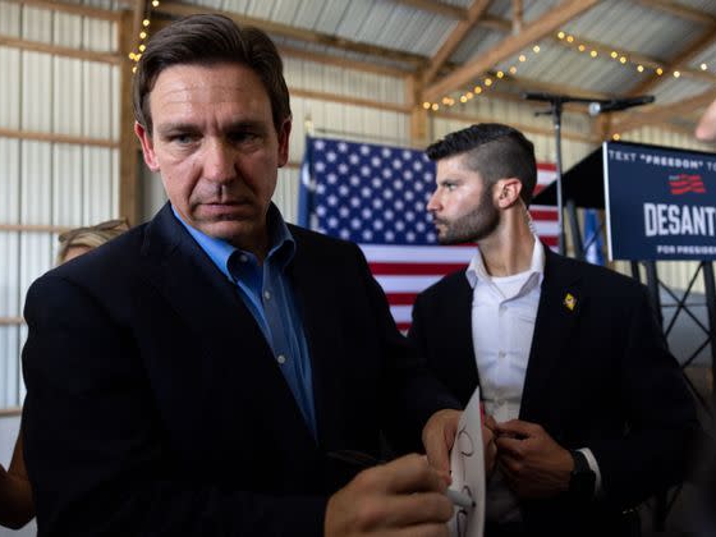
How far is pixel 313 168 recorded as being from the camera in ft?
18.1

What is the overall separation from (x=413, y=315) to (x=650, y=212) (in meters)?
1.17

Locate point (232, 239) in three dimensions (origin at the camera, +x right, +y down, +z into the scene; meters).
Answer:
(-0.23, -0.05, 1.11)

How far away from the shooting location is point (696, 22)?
10.1m

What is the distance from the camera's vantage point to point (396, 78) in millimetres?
9880

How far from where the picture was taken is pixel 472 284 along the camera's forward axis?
202 centimetres

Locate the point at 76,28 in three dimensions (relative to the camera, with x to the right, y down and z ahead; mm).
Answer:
(-3588, -3053, 7800)

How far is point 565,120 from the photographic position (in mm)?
11272

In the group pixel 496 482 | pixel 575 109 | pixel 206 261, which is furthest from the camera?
pixel 575 109

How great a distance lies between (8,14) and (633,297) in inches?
324

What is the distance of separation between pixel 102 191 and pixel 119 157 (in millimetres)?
479

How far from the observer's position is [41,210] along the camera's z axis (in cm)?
762

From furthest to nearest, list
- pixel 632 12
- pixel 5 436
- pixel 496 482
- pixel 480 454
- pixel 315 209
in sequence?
pixel 632 12, pixel 5 436, pixel 315 209, pixel 496 482, pixel 480 454

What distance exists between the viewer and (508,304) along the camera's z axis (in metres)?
1.90

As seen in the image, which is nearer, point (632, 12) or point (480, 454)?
point (480, 454)

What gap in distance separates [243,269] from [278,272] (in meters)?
0.11

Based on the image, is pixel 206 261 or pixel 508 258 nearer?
pixel 206 261

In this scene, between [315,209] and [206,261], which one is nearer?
[206,261]

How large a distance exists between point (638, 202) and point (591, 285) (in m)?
0.90

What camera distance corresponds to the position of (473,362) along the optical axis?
1.83m

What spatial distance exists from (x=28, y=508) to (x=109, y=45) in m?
7.82

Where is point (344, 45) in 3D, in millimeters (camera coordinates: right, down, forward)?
(-198, -3311, 9013)

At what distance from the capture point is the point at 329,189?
18.2 ft
